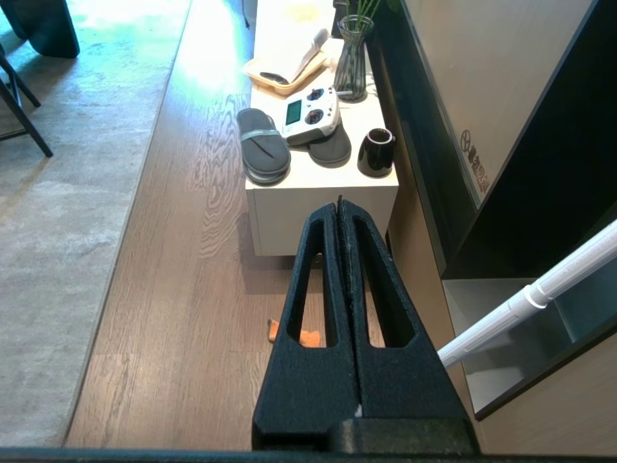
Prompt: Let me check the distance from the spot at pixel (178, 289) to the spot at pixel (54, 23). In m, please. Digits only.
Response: 1.525

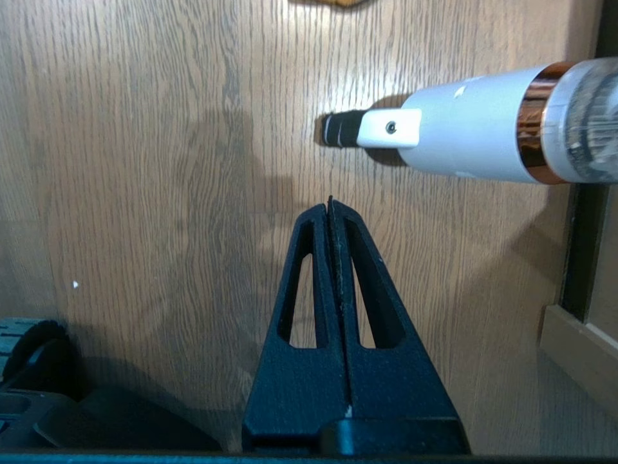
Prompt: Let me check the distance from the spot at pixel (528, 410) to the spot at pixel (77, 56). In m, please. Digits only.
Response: 0.723

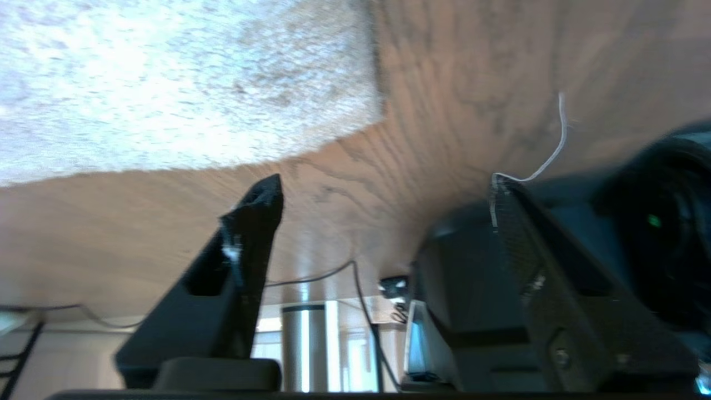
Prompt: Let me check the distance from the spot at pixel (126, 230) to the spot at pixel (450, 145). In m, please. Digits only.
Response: 0.463

